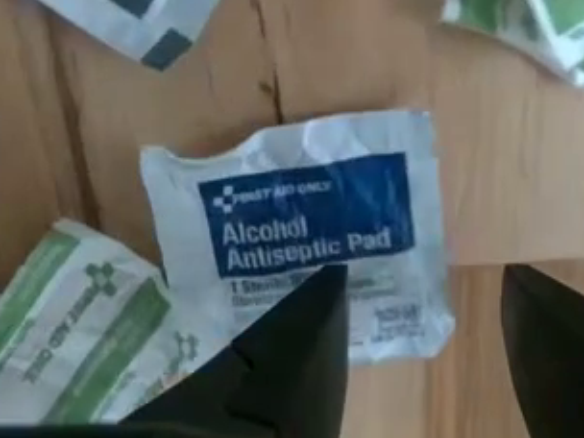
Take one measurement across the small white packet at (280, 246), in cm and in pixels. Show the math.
True size: about 4.9 cm
Edge pixels: (163, 259), (442, 229)
Size in pixels = sqrt((442 - 163)^2 + (259 - 229)^2) = 281 px
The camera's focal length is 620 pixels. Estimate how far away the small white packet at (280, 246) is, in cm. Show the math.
Distance from the camera = focal length * true size / size in pixels = 620 * 4.9 / 281 = 10.8 cm
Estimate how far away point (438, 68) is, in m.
0.10
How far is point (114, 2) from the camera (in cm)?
9.4
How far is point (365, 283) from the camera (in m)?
0.11
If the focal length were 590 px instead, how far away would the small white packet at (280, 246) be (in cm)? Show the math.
Distance from the camera = focal length * true size / size in pixels = 590 * 4.9 / 281 = 10.3 cm
